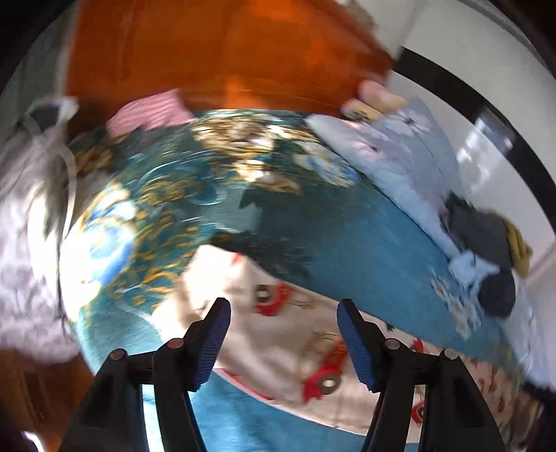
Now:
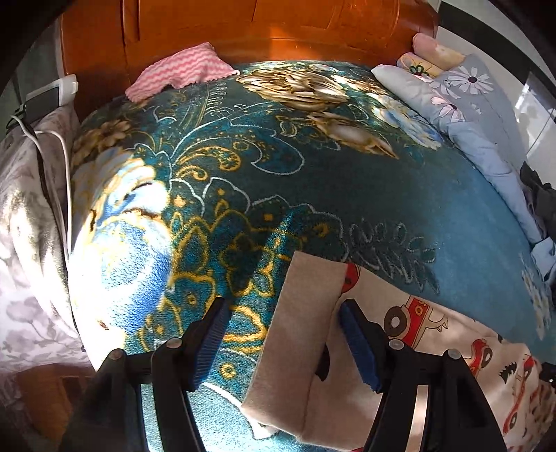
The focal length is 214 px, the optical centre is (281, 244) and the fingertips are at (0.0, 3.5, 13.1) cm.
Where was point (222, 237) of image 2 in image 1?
[162, 237]
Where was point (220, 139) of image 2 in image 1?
[170, 178]
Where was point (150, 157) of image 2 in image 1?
[124, 184]
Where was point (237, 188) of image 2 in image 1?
[175, 211]
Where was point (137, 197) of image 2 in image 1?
[115, 209]
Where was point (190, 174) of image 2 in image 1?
[148, 199]
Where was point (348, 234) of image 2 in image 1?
[242, 242]
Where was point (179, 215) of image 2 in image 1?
[140, 222]
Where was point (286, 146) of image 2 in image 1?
[213, 186]
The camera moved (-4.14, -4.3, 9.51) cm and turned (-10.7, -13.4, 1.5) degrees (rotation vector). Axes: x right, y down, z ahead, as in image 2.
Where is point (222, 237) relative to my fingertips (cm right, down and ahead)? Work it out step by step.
Same point in image 1: (162, 237)
Lens distortion: large, but it mostly cancels out here
With the camera's turn undone = (162, 237) rotated by (10.7, 13.4, -1.5) degrees = (219, 201)
Parallax in y = 201 - 237 = -36 px
Pixels from centre = 201 - 244 = -43 px
Depth = (focal length * move down - pixels from centre * move ahead) / parallax = (214 * (-4.3) - (-43) * 9.51) / (-36) = (-920.2 - (-408.93)) / (-36) = -511.27 / (-36) = 14.2 cm
Right of the camera: about -4.1 cm
Down from the camera: about -0.5 cm
Offset = (right, down, depth) - fingertips = (-4.1, -0.5, 14.2) - (0.0, 3.5, 13.1) = (-4.1, -4.0, 1.1) cm
Is that point where the fingertips would close? no
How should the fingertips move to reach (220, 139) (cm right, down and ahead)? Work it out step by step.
Same point in image 1: (170, 178)
Lens distortion: too large to triangulate
Depth: about 19.5 cm
Right of the camera: about -6.3 cm
Down from the camera: about -10.8 cm
Offset = (right, down, depth) - fingertips = (-6.3, -10.8, 19.5) - (0.0, 3.5, 13.1) = (-6.3, -14.3, 6.4) cm
Is that point where the fingertips would close? no
